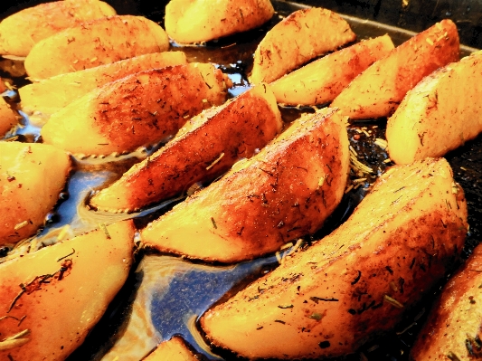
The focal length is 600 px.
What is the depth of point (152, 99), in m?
0.218
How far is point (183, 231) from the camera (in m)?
0.177
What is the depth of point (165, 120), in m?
0.223
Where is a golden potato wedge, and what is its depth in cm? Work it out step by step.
Location: (351, 271)
Edge pixels: (233, 351), (463, 195)
Size in the image = √((463 − 233)² + (351 − 195)²) = 278 px
True size ≈ 7.2 cm
Depth = focal length × true size ÷ size in the image = 600 × 7.2 ÷ 278 = 15.5 cm
